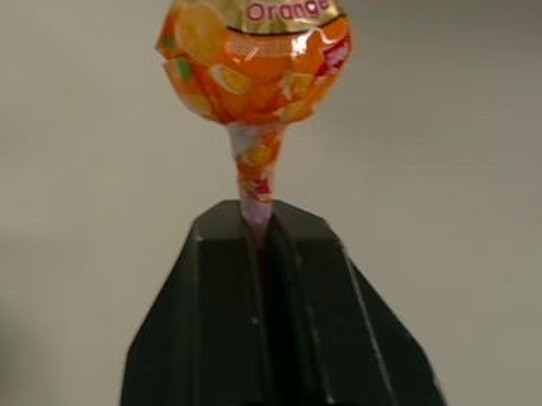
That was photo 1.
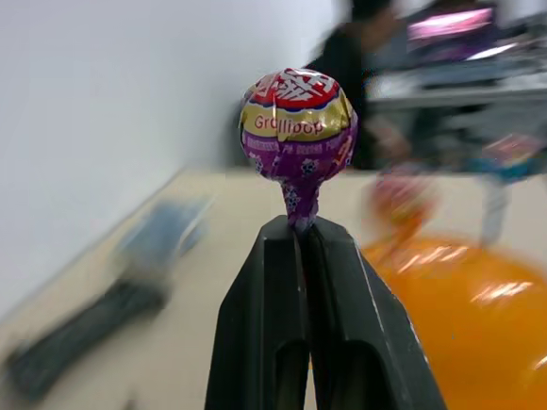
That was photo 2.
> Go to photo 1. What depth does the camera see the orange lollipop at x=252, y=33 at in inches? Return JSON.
{"answer_in": 3.1}
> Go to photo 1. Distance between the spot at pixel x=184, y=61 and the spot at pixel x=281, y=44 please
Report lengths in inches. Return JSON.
{"answer_in": 0.5}
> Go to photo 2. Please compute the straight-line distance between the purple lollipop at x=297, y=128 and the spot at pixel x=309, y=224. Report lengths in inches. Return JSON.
{"answer_in": 0.9}
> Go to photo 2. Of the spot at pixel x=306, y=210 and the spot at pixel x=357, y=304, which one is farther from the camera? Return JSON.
{"answer": "spot at pixel x=306, y=210"}
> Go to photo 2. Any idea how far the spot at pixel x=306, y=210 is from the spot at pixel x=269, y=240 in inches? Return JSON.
{"answer_in": 0.6}
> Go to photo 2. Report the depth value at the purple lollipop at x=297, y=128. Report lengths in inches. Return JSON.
{"answer_in": 3.3}
